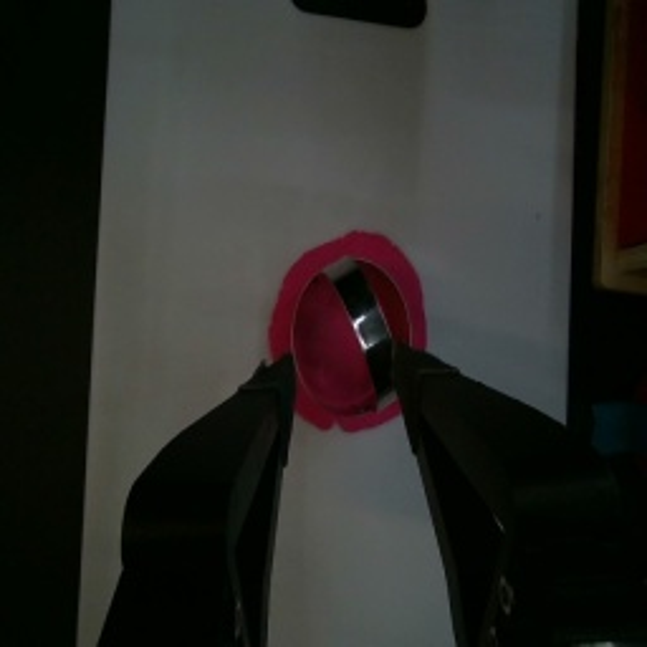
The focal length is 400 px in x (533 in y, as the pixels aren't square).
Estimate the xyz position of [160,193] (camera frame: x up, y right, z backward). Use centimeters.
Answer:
(5.3, -8.7, -21.4)

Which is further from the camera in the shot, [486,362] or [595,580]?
[486,362]

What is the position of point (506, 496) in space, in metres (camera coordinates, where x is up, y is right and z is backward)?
(-0.024, 0.034, -0.073)

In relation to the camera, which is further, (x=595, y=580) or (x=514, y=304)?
(x=514, y=304)

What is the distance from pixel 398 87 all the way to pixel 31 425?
24.4 centimetres

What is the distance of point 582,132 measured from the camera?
243mm

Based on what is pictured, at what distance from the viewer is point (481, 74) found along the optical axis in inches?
9.33

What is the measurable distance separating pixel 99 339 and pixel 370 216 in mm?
155

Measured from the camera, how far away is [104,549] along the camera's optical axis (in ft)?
0.67

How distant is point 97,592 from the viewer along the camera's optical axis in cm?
20.2

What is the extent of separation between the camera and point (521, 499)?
7.0 centimetres

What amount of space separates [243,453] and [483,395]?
60 mm

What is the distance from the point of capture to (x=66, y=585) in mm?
201

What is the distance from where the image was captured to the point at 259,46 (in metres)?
0.22

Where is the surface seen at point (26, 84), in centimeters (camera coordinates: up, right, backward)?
(9.6, -15.7, -21.0)

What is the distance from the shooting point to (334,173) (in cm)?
22.5

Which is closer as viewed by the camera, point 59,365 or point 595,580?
point 595,580

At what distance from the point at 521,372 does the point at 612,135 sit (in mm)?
123

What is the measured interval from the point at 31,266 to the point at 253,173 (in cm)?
12.3

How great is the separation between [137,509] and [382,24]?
23.6 centimetres

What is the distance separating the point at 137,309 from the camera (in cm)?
21.0
